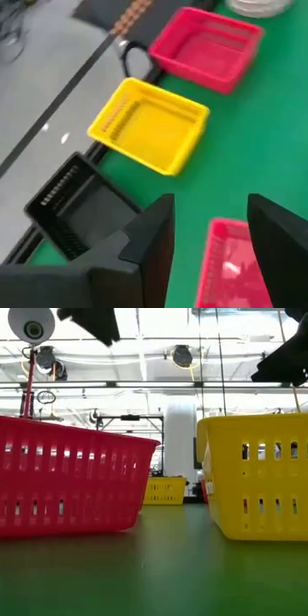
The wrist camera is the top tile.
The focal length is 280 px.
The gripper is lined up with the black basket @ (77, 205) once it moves 18.5 centimetres left and 16.0 centimetres down.
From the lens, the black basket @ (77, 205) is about 42.4 centimetres away.
